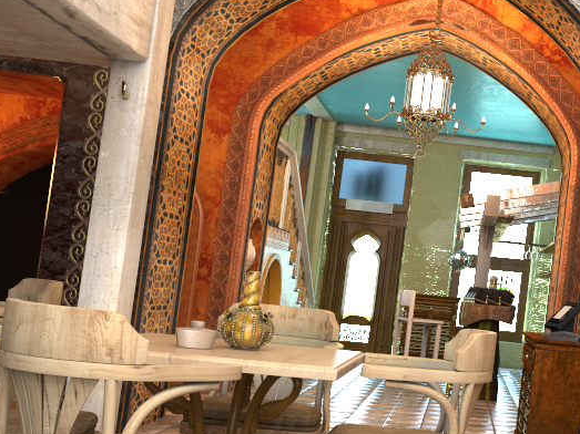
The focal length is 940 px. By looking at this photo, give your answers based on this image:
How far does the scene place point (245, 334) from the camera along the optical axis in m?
4.13

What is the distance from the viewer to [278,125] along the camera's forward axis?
12050 mm

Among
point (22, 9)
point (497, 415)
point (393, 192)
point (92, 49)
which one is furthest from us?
point (393, 192)

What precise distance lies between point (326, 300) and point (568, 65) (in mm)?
9233

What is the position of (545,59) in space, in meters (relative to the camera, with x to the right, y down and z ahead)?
(2.86, -1.84, 10.63)

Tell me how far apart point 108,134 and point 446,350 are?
2.44 metres

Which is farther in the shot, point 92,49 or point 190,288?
point 190,288

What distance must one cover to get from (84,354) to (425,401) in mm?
8696

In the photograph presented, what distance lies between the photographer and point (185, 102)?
8522 millimetres

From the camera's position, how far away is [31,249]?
1233cm

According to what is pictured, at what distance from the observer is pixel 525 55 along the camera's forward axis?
1066 cm

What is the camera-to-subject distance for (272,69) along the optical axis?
11.2 meters

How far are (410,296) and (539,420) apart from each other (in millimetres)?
5281

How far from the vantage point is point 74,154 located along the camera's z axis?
809 centimetres

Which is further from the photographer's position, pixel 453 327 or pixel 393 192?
pixel 393 192

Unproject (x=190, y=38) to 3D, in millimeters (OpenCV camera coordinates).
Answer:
(-788, -1462, 8288)

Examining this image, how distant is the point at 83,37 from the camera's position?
5.37 m

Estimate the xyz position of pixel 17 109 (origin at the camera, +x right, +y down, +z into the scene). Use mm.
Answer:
(-2898, -1178, 11642)

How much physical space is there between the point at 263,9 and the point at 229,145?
8.47ft

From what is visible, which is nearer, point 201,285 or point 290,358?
point 290,358

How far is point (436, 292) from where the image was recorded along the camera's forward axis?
18319mm

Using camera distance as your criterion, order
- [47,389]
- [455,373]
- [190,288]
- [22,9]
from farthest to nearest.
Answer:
[190,288], [22,9], [455,373], [47,389]

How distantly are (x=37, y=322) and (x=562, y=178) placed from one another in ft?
29.9
